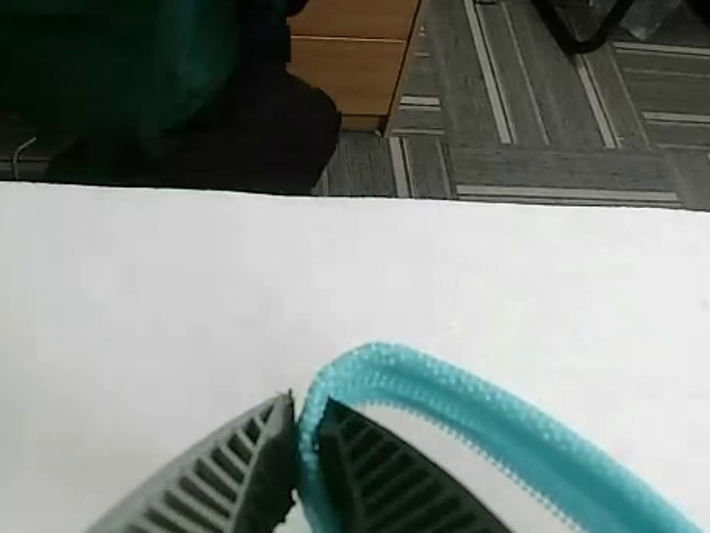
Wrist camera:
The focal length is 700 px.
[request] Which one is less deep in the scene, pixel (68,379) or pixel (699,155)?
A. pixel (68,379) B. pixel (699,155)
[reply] A
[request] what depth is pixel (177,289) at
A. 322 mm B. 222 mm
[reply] A
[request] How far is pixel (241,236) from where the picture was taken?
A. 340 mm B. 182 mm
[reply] A
